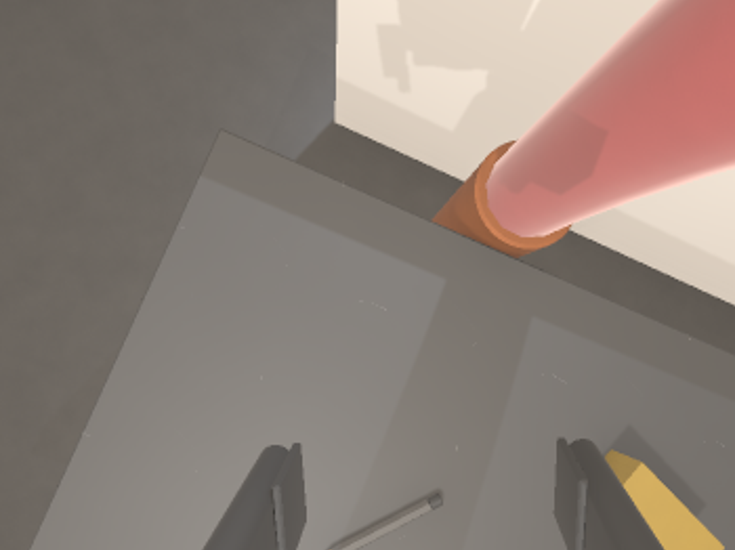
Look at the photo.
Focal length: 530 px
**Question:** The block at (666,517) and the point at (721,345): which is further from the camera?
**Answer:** the point at (721,345)

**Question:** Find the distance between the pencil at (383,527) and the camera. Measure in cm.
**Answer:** 39.4 cm

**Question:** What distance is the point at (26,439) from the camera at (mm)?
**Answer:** 967 mm

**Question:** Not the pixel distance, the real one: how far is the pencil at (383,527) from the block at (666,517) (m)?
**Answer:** 0.219 m

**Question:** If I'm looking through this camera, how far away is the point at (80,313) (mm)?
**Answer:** 997 mm

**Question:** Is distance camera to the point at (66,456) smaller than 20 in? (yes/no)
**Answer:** no

